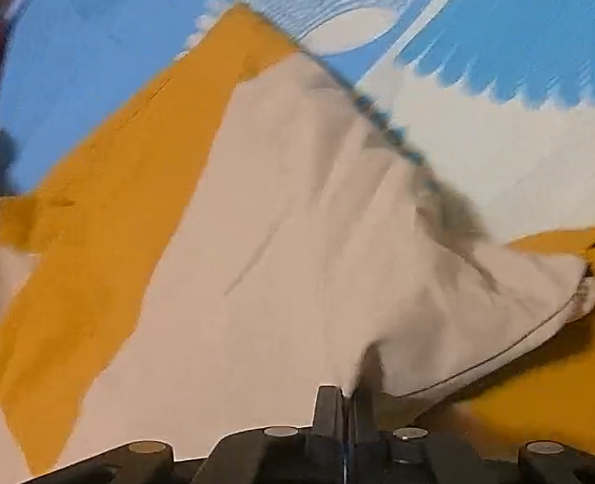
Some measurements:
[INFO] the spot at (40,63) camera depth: 55.2 cm.
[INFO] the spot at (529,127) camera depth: 22.1 cm.
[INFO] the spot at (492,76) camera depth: 24.3 cm.
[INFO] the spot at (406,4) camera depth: 29.2 cm.
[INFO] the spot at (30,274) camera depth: 31.0 cm.
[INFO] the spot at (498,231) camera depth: 21.2 cm.
